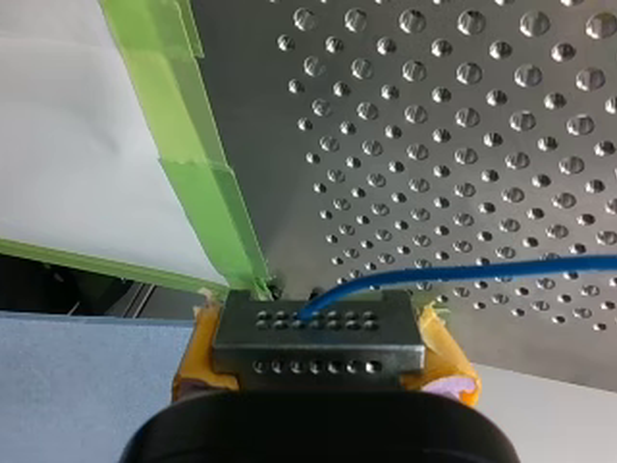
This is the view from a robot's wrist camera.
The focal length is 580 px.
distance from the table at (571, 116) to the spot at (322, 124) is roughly 10.0 cm
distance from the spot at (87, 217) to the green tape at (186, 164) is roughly 12.7 cm
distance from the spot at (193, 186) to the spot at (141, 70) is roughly 7.5 cm
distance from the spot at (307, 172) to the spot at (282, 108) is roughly 3.8 cm
